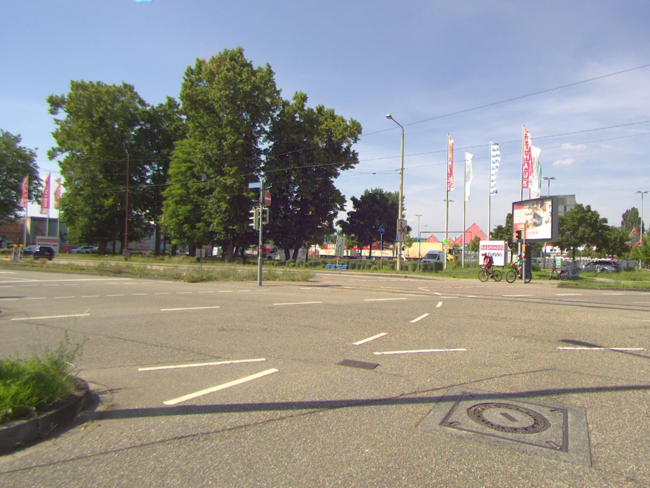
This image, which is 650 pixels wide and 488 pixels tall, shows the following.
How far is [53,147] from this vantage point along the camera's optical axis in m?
59.3

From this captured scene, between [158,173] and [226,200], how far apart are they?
19.4 m

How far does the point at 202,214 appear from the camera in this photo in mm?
43943

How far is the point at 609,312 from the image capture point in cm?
1007

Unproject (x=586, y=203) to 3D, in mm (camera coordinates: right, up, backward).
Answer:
(27238, 4003, -41410)

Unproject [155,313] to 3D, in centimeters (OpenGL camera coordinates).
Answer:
(-374, -148, -960)

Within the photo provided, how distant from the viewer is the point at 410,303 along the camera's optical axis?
11.4m

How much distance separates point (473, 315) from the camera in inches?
365

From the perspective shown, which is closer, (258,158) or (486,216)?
(486,216)

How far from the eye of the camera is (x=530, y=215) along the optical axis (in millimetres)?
27519

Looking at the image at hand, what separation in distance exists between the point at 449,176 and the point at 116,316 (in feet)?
105

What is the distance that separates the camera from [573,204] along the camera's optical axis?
143 feet

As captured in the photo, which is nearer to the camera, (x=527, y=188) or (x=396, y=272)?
(x=396, y=272)

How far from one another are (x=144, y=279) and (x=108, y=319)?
34.8 feet

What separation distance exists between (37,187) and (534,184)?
82018mm

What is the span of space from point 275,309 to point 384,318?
9.21 ft

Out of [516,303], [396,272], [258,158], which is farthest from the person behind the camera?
[258,158]

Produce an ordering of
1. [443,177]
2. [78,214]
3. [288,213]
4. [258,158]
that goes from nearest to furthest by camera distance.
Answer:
[443,177]
[258,158]
[288,213]
[78,214]

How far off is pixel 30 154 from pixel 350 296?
86164 mm

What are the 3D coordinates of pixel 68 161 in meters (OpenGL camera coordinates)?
(-31.20, 9.66, -53.70)

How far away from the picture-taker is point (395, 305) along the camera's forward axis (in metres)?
10.9

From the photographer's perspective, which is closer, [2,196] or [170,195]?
[170,195]

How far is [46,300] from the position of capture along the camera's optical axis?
12.3 m
